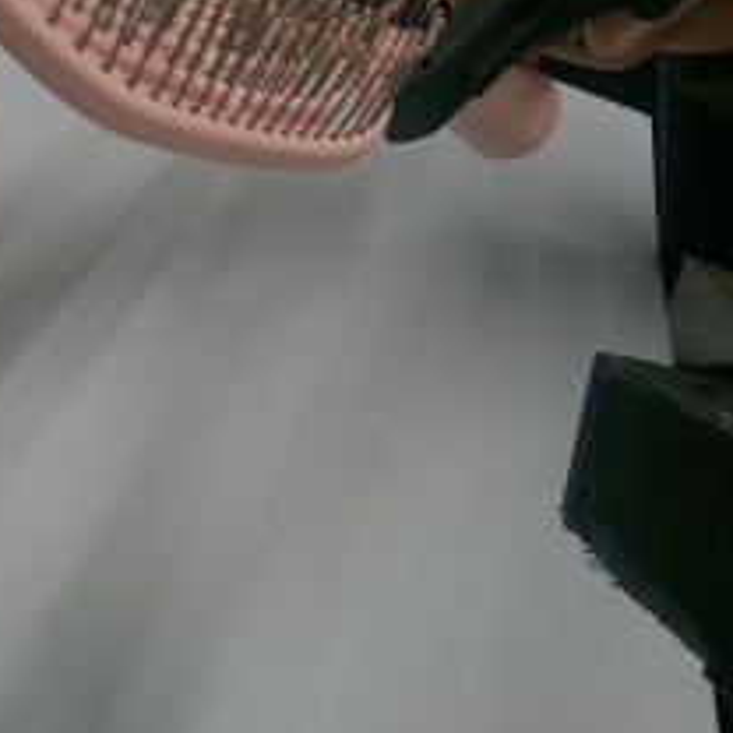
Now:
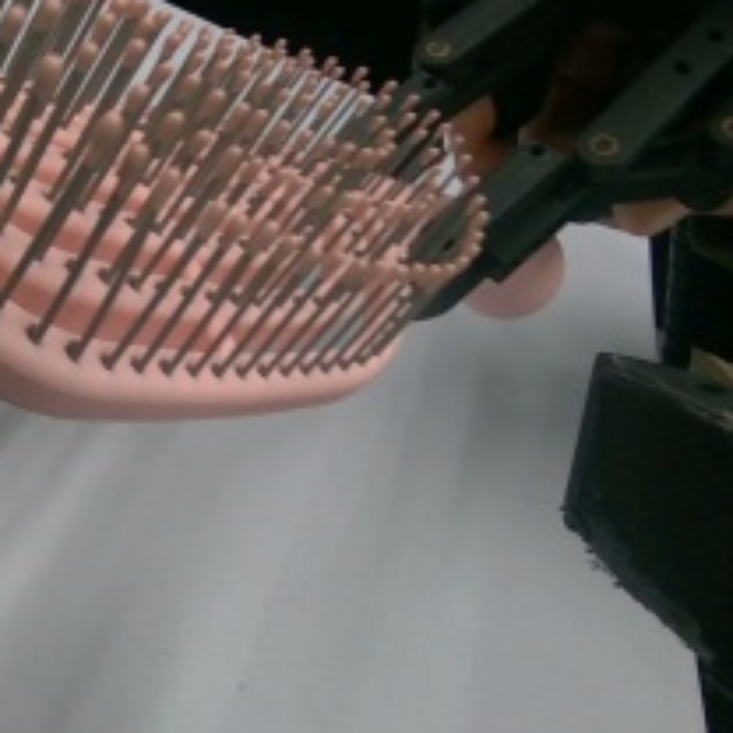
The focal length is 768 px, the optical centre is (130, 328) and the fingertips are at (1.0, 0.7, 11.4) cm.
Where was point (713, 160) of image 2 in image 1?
out of view
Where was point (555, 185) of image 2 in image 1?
[518, 10]
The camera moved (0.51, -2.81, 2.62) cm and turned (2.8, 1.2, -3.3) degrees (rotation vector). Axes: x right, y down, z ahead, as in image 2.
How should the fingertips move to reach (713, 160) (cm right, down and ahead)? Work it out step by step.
In image 1: out of view, so can't triangulate
Depth ≈ 14.2 cm
Right of the camera = (x - centre x) · depth / focal length = (713 - 130) · 14.2 / 768 = 10.8 cm
Down from the camera = (y - centre y) · depth / focal length = (160 - 328) · 14.2 / 768 = -3.1 cm
From the fingertips = (right, down, depth) - fingertips = (10.8, -3.1, 14.2) - (1.0, 0.7, 11.4) = (9.8, -3.8, 2.8) cm
Is that point where the fingertips would close? no
